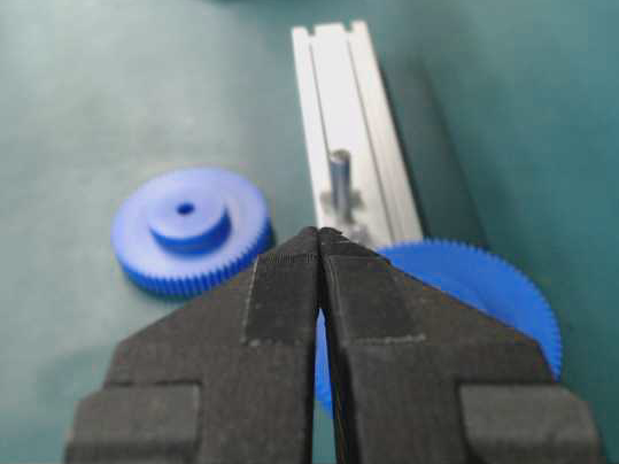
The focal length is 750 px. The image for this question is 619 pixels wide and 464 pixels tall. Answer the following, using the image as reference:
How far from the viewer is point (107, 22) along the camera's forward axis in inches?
26.29

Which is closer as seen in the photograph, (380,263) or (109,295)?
(380,263)

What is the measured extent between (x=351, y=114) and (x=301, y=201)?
76 millimetres

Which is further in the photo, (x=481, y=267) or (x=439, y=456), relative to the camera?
(x=481, y=267)

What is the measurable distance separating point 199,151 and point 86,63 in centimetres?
16.4

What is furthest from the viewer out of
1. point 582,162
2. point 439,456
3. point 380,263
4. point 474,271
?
point 582,162

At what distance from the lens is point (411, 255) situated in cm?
38.6

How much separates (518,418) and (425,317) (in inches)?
1.07

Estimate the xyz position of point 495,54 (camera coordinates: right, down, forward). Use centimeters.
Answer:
(14.6, -13.9, 58.3)

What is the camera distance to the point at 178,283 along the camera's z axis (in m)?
0.437

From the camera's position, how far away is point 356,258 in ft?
0.437

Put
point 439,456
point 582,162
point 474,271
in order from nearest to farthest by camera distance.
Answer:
point 439,456, point 474,271, point 582,162

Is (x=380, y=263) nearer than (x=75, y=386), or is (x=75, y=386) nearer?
(x=380, y=263)

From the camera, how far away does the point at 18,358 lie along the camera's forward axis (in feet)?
1.389

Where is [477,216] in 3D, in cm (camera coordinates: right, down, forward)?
(10.5, -1.0, 46.7)

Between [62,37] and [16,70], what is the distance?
0.180 feet

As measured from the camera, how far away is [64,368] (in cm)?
41.6

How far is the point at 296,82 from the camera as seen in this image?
22.88 inches

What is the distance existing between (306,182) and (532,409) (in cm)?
42.8

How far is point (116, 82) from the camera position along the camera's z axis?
0.603 meters

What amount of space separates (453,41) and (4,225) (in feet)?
1.205

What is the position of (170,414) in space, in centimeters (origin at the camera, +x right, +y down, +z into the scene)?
(-1.5, 1.9, 7.9)

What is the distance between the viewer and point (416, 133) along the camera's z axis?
526 millimetres
